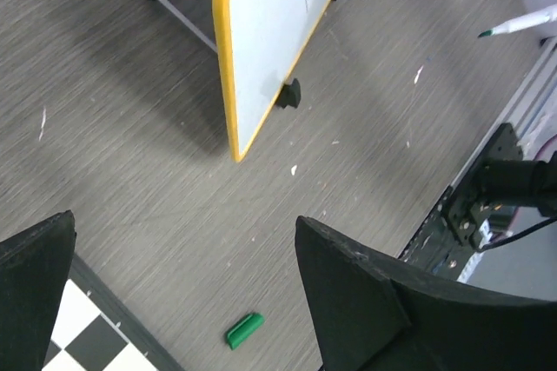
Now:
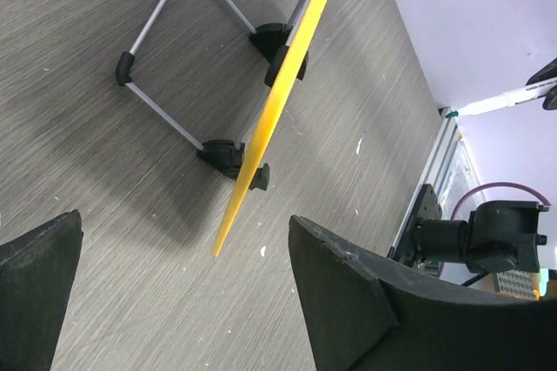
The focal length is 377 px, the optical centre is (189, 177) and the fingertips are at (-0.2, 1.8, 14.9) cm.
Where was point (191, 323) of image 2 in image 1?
[215, 225]
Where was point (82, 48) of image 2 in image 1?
out of view
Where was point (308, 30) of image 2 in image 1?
out of view
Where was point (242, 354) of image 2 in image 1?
[264, 263]
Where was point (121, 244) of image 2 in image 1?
[150, 146]
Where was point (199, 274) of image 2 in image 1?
[225, 182]
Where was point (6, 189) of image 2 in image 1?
[50, 88]
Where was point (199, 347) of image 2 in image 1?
[222, 248]
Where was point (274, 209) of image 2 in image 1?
[308, 131]
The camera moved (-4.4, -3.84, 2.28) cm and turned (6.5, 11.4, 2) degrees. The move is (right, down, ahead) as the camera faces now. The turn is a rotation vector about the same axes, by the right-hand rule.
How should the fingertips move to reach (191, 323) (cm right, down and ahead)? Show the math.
Match in image 1: (215, 225)
Lens distortion: small
Without the rotation = (215, 225) rotated by (-6.5, -11.4, -2) degrees = (142, 270)
Parallax in y = 270 - 323 = -53 px
Pixels from centre = 270 - 177 = 93 px
Depth = (focal length * move down - pixels from centre * move ahead) / parallax = (377 * (-3.84) - 93 * 2.28) / (-53) = (-1447.68 - 212.04) / (-53) = -1659.72 / (-53) = 31.3 cm
Right of the camera = (x - centre x) * depth / focal length = (191 - 189) * 31.3 / 377 = 0.2 cm
Down from the camera = (y - centre y) * depth / focal length = (323 - 177) * 31.3 / 377 = 12.1 cm
From the fingertips = (right, down, depth) - fingertips = (0.2, 12.1, 31.3) - (-0.2, 1.8, 14.9) = (0.4, 10.3, 16.4) cm
Between the fingers? no
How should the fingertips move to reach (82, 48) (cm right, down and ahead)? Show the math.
Match in image 1: out of view, so can't triangulate
Depth ~ 27.3 cm
Right of the camera ~ -7.9 cm
Down from the camera ~ -9.4 cm
From the fingertips = (right, down, depth) - fingertips = (-7.9, -9.4, 27.3) - (-0.2, 1.8, 14.9) = (-7.7, -11.2, 12.4) cm
Between the fingers? no
